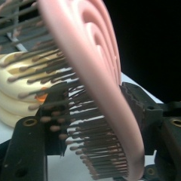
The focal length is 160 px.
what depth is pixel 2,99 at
23.0 cm
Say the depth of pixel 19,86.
21.1 cm
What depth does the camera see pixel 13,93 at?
21.4 cm
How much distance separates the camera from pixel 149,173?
12.9 cm
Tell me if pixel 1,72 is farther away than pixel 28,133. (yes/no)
yes
